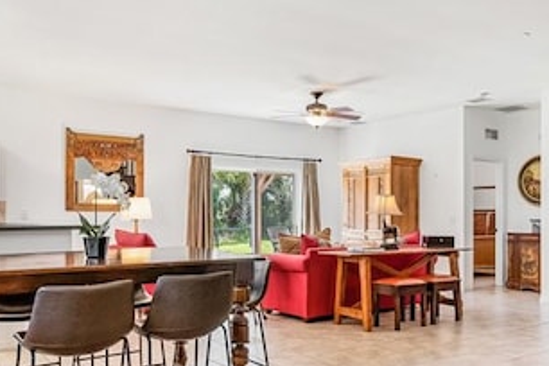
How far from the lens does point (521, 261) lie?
27.9ft

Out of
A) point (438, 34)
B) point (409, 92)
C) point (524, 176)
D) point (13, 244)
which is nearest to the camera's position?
point (438, 34)

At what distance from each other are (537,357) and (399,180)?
4646mm

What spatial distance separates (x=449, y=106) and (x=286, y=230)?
342 centimetres

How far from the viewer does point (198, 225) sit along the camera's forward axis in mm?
8807

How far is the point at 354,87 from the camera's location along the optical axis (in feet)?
23.5

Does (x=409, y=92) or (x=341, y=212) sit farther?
(x=341, y=212)

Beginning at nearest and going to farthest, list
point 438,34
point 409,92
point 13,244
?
point 438,34 → point 13,244 → point 409,92

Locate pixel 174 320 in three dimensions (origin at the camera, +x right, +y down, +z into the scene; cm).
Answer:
(-47, 66, 279)

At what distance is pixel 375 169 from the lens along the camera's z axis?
29.5ft

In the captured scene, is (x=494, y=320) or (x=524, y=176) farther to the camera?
(x=524, y=176)

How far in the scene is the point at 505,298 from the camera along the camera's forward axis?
7554 mm

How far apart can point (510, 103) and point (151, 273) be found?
664cm

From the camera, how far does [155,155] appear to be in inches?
340

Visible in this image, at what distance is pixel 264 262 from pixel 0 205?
5.19 metres

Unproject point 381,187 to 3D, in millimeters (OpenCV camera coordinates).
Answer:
(1653, 75, 8874)

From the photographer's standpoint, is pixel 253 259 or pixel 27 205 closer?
pixel 253 259

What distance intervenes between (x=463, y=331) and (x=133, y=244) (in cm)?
353

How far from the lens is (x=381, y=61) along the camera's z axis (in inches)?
236

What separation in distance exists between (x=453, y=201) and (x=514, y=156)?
1635 mm

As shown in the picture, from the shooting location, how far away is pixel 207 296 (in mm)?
2838

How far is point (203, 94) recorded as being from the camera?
7.66m

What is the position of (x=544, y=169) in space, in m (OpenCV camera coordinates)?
(3.38, -0.17, 7.12)
